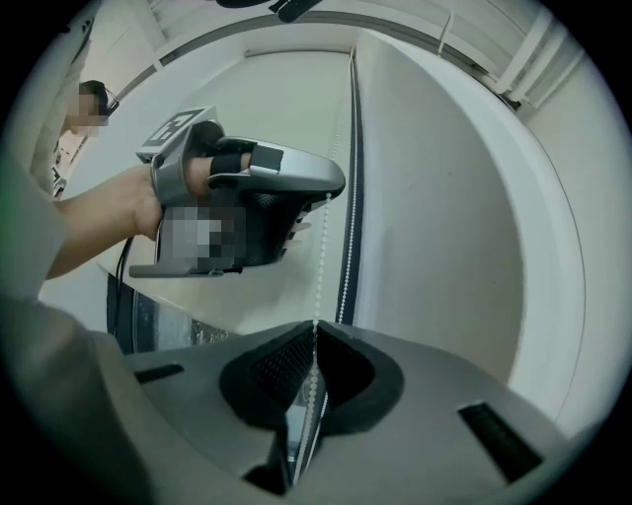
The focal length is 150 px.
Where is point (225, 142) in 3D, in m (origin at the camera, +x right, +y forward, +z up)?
(-0.067, 0.086, 0.080)

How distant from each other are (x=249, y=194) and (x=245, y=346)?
0.105m

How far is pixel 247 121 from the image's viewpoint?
0.283 metres

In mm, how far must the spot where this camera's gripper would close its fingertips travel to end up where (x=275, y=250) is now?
70

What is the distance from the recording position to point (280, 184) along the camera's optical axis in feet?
0.340

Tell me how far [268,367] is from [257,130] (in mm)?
419

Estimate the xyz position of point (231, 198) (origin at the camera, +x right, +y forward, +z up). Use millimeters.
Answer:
(-67, 104, 41)

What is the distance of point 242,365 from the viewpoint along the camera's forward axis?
50 millimetres

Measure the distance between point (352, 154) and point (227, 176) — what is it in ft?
0.966

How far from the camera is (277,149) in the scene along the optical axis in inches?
3.68

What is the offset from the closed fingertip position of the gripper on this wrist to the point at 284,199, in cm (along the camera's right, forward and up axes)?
(-2.0, 1.4, 9.6)

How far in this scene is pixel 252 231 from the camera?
12.2cm

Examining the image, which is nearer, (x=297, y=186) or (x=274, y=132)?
(x=297, y=186)

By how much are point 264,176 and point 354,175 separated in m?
0.242

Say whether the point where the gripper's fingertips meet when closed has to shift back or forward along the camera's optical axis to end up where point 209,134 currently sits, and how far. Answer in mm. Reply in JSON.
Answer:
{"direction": "back", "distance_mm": 28}

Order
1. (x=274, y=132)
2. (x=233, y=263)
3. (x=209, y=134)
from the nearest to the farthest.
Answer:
(x=209, y=134), (x=233, y=263), (x=274, y=132)

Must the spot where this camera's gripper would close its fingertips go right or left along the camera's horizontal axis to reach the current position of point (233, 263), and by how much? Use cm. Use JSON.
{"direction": "left", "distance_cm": 6.7}

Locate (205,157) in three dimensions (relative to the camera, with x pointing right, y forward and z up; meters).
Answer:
(-0.086, 0.089, 0.073)

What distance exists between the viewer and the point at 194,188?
0.289 ft

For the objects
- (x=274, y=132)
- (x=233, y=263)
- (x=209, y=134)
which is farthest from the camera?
(x=274, y=132)

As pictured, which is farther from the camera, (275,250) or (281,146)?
(275,250)

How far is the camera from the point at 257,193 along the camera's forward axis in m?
0.110

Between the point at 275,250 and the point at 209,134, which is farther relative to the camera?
the point at 275,250

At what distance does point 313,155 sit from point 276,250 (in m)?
0.088

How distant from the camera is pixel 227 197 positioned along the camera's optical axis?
103mm

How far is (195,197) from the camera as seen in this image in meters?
0.089

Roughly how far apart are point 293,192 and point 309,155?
0.105 feet
